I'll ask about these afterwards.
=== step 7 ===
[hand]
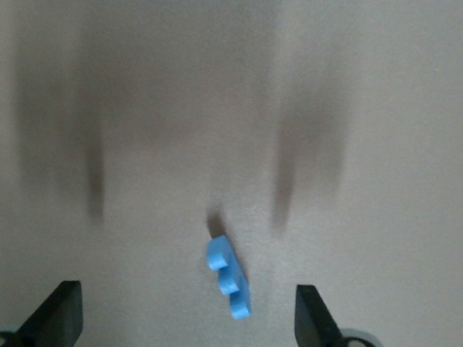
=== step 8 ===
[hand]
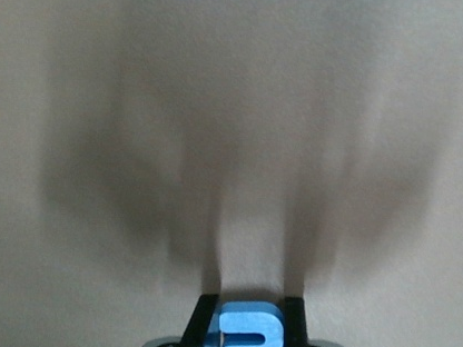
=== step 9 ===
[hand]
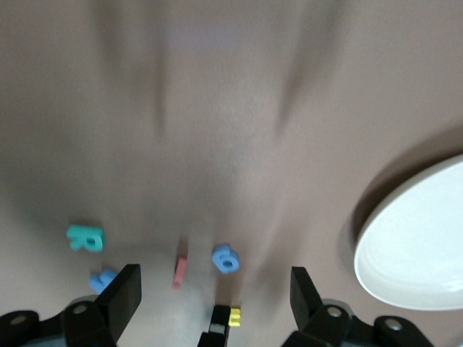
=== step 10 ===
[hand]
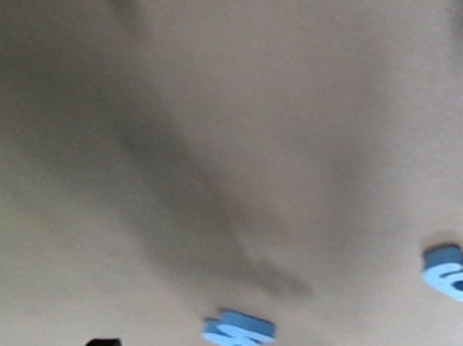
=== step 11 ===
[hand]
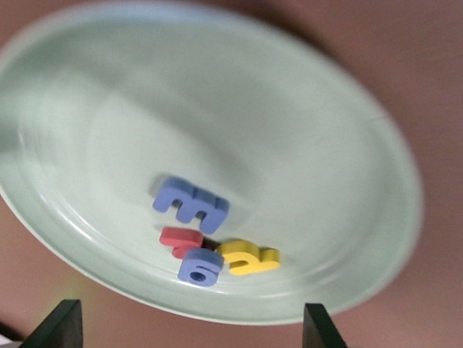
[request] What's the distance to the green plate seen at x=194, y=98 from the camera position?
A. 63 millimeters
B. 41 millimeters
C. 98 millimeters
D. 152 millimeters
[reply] D
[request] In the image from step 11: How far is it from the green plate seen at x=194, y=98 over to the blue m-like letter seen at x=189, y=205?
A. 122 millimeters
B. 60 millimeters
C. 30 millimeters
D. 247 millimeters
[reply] B
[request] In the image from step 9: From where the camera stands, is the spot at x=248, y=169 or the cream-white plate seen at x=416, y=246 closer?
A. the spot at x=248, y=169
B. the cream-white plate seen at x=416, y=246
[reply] A
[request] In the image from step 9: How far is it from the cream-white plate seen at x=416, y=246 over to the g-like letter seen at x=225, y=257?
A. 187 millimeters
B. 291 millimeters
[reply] A
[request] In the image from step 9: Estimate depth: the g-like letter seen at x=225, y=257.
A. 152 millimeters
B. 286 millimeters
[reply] B
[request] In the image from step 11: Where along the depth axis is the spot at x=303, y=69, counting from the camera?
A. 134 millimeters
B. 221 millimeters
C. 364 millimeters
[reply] A
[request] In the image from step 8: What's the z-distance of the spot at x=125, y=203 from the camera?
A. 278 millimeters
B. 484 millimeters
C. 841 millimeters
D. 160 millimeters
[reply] D
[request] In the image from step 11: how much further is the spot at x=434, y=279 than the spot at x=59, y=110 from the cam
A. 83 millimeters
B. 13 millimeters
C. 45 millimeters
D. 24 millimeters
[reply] C
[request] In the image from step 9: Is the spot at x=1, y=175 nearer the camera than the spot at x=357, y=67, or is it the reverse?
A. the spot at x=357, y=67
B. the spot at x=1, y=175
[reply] A
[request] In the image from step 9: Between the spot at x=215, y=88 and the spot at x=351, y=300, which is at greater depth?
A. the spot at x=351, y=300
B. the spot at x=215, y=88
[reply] A
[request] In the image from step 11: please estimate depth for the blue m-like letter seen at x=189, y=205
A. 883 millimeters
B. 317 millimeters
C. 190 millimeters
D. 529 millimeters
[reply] C
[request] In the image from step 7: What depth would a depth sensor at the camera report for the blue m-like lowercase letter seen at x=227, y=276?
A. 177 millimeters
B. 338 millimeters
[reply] A
